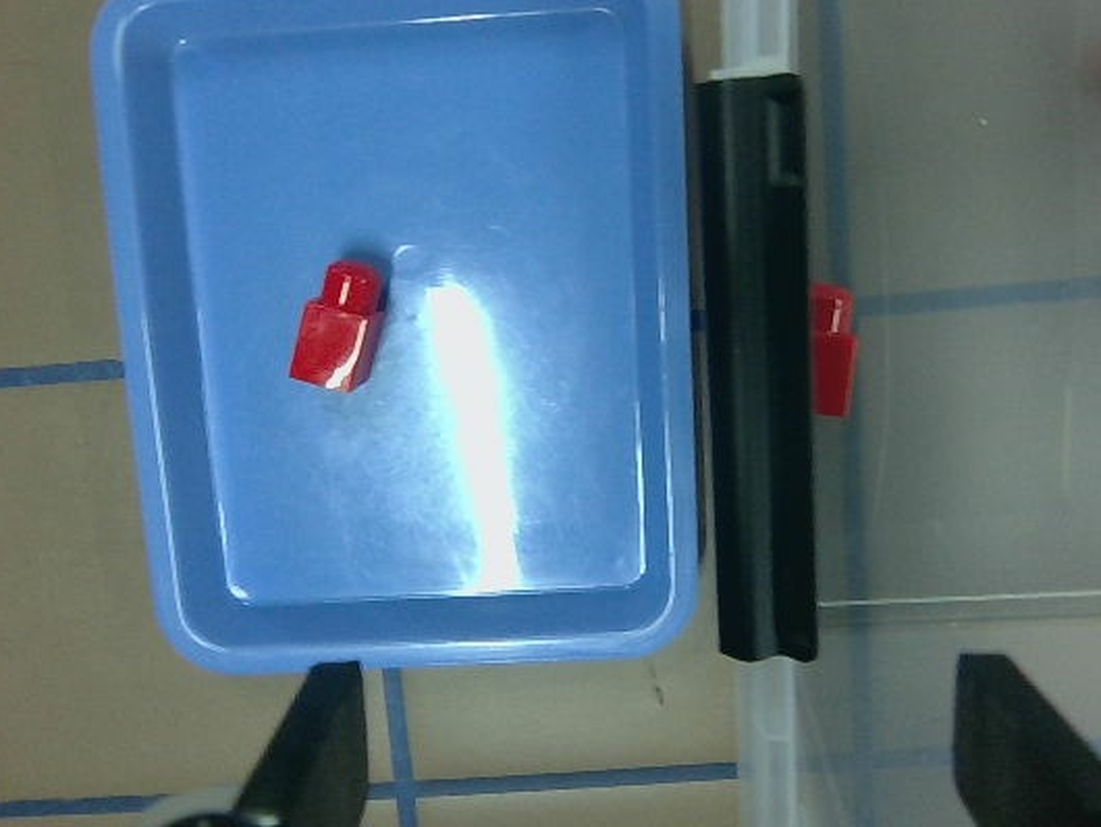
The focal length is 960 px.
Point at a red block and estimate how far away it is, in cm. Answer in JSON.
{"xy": [339, 323], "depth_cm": 43.7}
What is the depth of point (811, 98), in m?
0.44
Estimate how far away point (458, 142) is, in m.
0.45
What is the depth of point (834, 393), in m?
0.42
